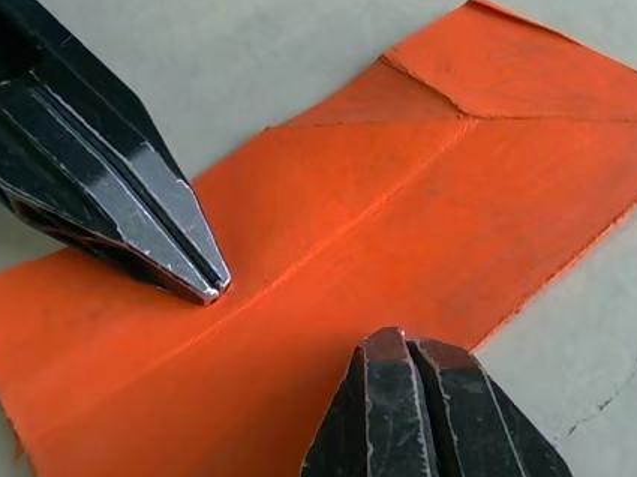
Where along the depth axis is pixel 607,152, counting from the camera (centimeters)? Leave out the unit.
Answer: 12.2
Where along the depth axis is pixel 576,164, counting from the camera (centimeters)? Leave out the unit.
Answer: 12.2
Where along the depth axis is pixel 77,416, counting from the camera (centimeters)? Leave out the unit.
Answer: 10.7
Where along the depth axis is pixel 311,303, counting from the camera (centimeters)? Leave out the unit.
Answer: 11.5
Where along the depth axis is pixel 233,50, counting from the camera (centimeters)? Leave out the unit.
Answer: 17.0
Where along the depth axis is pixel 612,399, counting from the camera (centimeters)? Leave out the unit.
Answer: 9.5
